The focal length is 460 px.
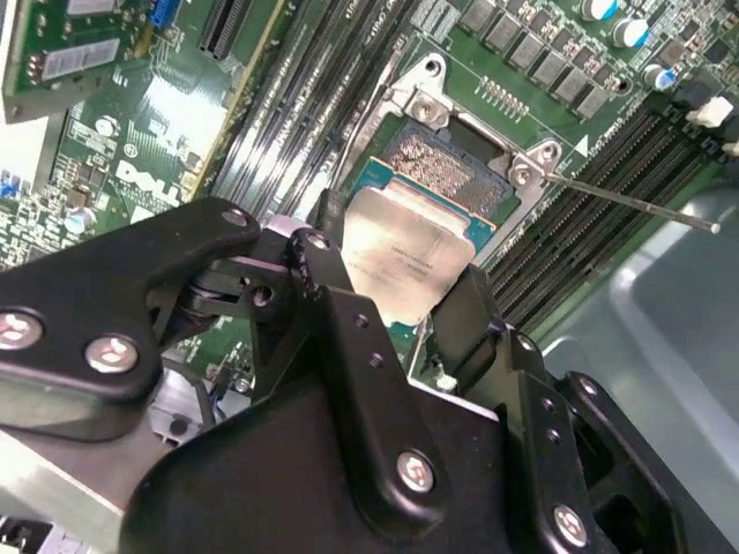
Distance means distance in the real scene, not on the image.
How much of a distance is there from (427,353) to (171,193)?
5.44 inches

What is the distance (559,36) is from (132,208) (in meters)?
0.179

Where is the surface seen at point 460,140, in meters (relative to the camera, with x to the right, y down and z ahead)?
(0.035, -0.051, 0.175)

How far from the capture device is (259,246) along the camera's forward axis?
114 mm

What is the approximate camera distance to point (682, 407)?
15.4 cm

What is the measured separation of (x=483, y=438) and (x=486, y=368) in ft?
0.121

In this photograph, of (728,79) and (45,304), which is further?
(728,79)

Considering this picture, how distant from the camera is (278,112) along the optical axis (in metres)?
0.170

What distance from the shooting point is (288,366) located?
0.096 metres

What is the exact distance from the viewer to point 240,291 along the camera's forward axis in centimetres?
10.6

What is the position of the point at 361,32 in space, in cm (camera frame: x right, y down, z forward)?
(-0.2, -8.3, 15.6)

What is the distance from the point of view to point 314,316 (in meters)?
0.092

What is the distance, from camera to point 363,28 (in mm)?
155

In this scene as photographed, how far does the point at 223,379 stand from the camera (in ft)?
0.802

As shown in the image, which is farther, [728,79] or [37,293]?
[728,79]

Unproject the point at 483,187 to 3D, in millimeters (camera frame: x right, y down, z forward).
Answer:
(46, -34, 182)

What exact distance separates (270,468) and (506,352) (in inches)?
2.91

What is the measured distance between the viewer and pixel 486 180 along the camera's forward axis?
0.181m

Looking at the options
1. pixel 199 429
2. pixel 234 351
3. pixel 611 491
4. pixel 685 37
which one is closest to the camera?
pixel 611 491

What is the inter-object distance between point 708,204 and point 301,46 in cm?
17.1

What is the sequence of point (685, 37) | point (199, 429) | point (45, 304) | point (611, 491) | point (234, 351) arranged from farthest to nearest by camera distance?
point (199, 429)
point (234, 351)
point (685, 37)
point (611, 491)
point (45, 304)

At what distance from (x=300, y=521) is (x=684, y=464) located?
143mm

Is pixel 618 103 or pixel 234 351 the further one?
pixel 234 351
